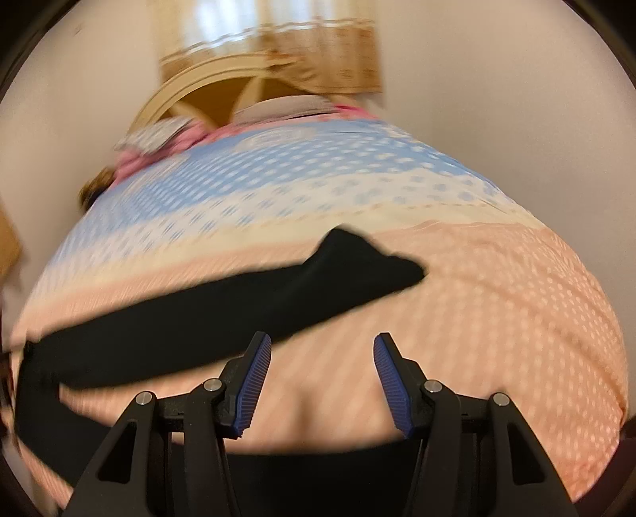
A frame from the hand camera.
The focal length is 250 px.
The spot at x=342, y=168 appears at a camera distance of 52.1 centimetres.
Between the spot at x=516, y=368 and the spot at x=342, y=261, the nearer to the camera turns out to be the spot at x=516, y=368.
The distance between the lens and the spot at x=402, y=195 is 40.8 centimetres.
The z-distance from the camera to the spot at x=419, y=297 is 23.0 centimetres.
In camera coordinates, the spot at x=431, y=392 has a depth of 6.5 centimetres.
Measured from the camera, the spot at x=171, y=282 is 29.5 centimetres away.
